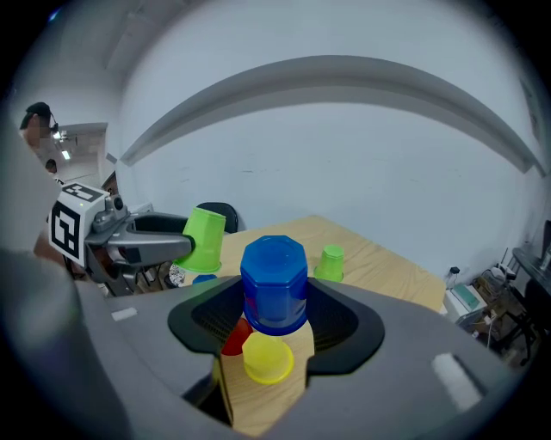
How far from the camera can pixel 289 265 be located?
8.3 cm

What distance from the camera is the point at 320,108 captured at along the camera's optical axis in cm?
50.9

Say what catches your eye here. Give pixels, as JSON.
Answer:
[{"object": "yellow cup", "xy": [269, 357]}]

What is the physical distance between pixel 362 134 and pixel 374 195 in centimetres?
30.1

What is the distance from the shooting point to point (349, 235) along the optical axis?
45.4cm

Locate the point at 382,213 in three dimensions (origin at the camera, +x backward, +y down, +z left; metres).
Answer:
(-0.562, -0.007, -0.547)

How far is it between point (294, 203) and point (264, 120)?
481 mm

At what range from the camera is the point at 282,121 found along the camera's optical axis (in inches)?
23.04

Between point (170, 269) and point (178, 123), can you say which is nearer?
point (170, 269)

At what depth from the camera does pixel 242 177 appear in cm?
75.4

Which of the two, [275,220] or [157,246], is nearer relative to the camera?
[157,246]

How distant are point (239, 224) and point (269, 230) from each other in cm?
39.7

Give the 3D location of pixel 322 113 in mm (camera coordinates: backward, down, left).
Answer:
(-514, -492, -221)

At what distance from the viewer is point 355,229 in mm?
630

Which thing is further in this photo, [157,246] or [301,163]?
[301,163]

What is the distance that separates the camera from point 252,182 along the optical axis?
2.436 ft

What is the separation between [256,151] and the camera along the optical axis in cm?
68.0

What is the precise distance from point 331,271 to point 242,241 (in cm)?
31.3
